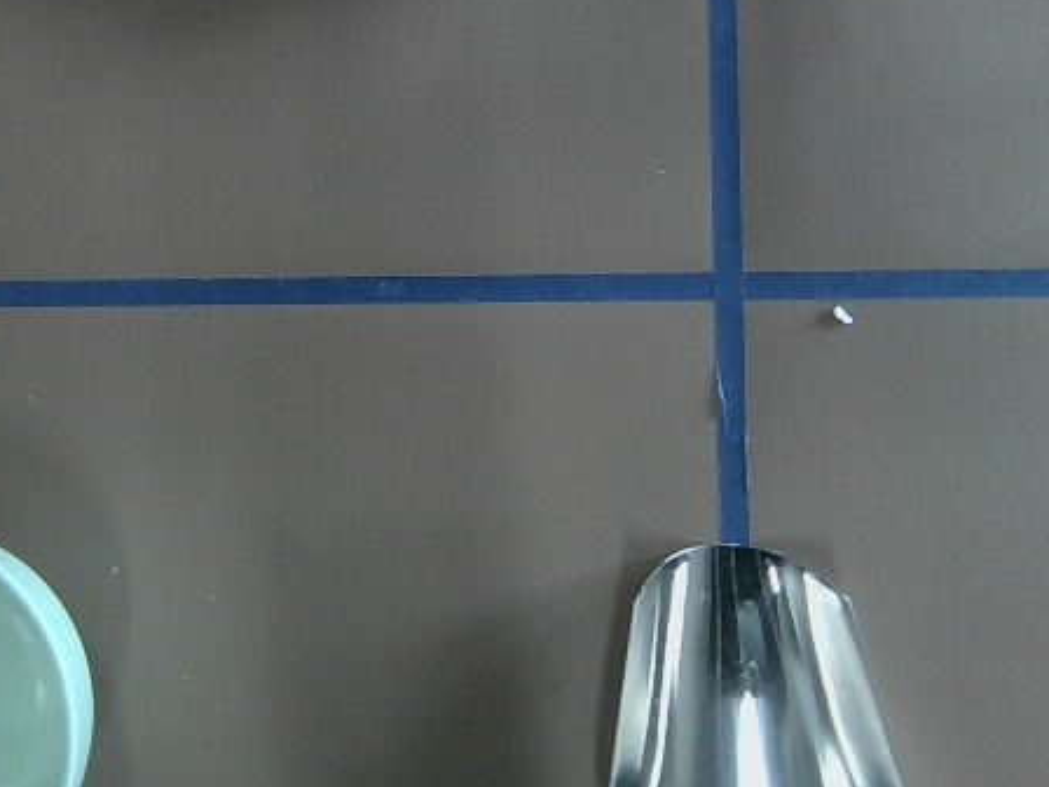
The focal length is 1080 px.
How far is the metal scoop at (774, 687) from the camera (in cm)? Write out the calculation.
Physical span ≈ 8.0 cm
Edge pixels: (624, 687), (869, 687)
Span in the image = 869 − 624 = 245 px
Depth = focal length × physical span / span in the image = 1080 × 8.0 / 245 = 35.3 cm
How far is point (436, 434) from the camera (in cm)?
38.6
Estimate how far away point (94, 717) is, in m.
0.391
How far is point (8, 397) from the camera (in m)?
0.404
